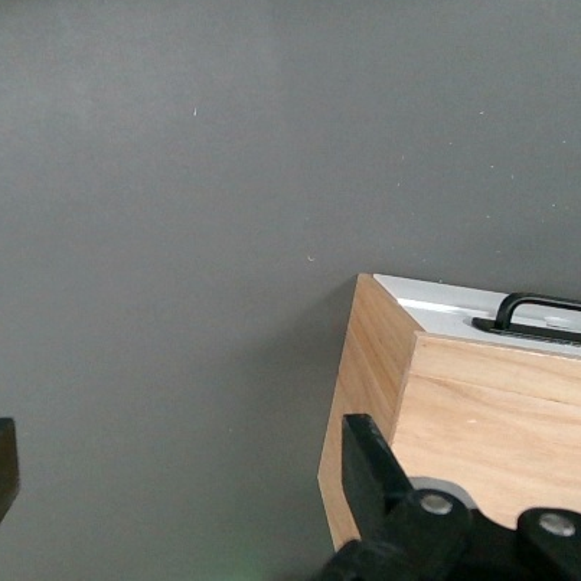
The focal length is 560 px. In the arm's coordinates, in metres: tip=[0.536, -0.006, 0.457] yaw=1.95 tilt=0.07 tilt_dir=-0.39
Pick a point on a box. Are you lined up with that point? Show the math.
Box: pixel (500, 424)
Where the gripper would land: (228, 239)
Error right in the image: about 0.214 m
Error up in the image: about -0.119 m
Image right, in the arm's axes = (cos(yaw), sin(yaw)) = (cos(1.95), sin(1.95)) = (-0.370, 0.929)
Image up, in the arm's axes = (-sin(yaw), cos(yaw)) = (-0.929, -0.370)
Move = error right * image right + error up * image up = 0.214 * (-0.370, 0.929) + (-0.119) * (-0.929, -0.370) = (0.031, 0.243) m
Target = tip + move = (0.536, -0.006) + (0.031, 0.243) = (0.567, 0.237) m
Length of the move = sqrt(0.031^2 + 0.243^2) = 0.245 m
Lined up (within 0.02 m)? 0.245 >= 0.02, so no
